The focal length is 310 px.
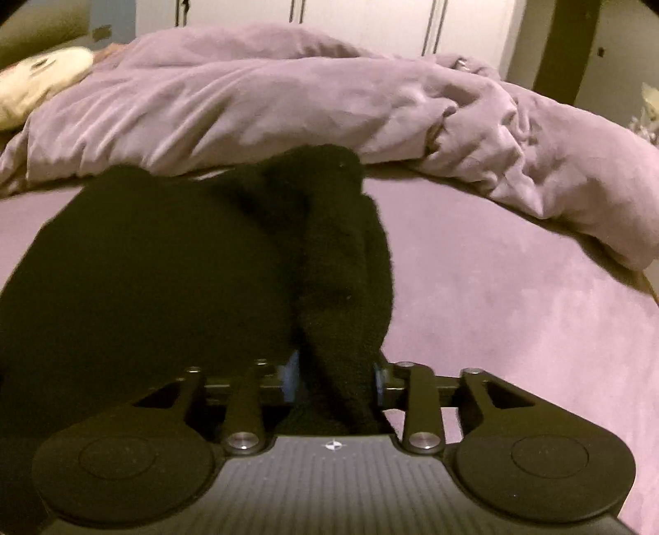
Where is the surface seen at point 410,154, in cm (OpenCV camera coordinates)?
(9.3, -15.5, 35.1)

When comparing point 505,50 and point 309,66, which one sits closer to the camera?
point 309,66

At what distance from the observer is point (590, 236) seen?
332 millimetres

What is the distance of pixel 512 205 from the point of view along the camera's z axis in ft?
1.142

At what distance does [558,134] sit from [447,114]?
15.8 cm

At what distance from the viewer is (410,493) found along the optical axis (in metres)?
0.042

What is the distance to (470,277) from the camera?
0.839 feet

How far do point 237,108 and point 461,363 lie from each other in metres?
0.336

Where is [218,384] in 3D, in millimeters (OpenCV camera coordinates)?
(-34, 31, 83)

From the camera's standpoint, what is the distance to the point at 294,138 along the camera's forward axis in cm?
32.1

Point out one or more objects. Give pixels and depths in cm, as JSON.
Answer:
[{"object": "black garment", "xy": [338, 288], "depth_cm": 12.9}, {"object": "rumpled purple duvet", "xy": [329, 107], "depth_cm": 30.5}]

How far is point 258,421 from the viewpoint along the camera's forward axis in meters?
0.064

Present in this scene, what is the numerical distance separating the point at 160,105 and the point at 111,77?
0.229m

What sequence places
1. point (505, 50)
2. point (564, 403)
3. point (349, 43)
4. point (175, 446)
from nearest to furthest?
point (175, 446), point (564, 403), point (349, 43), point (505, 50)

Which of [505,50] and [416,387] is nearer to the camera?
[416,387]

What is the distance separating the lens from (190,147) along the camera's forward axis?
1.028 ft

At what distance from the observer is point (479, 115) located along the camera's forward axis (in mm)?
323

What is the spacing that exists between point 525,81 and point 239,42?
318.7cm
